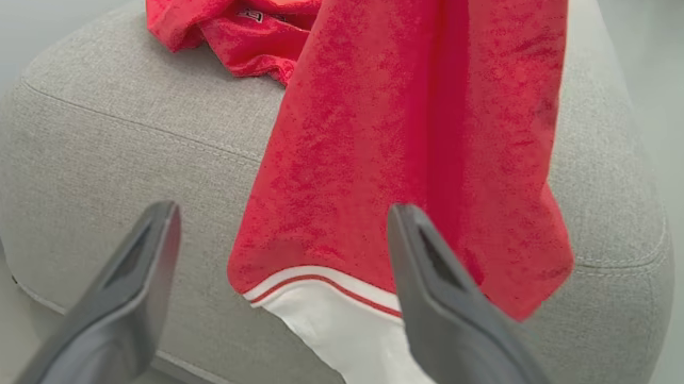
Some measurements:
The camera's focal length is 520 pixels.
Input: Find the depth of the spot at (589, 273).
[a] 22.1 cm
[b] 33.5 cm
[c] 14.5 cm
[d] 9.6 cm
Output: b
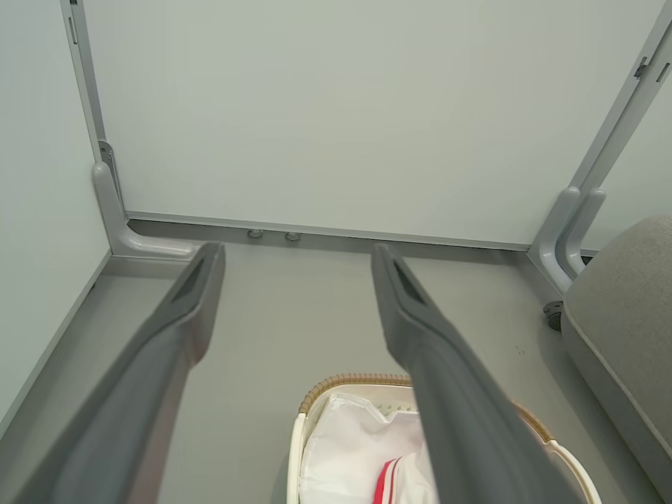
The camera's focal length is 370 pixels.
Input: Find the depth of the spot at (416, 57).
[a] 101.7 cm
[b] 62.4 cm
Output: b
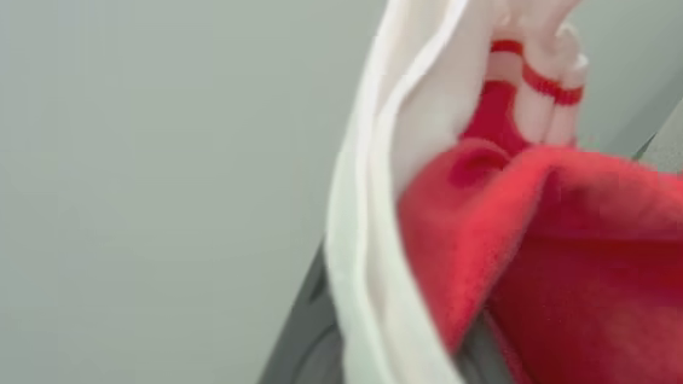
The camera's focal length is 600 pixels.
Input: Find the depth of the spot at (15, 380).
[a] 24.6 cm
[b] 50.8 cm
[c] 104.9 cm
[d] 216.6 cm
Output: b
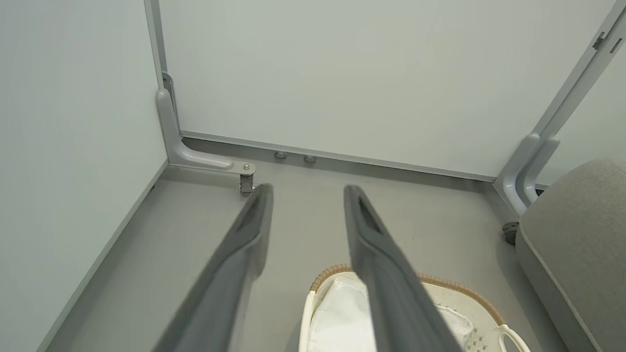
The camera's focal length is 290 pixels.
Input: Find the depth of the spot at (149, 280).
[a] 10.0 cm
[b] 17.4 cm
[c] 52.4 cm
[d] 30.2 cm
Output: c
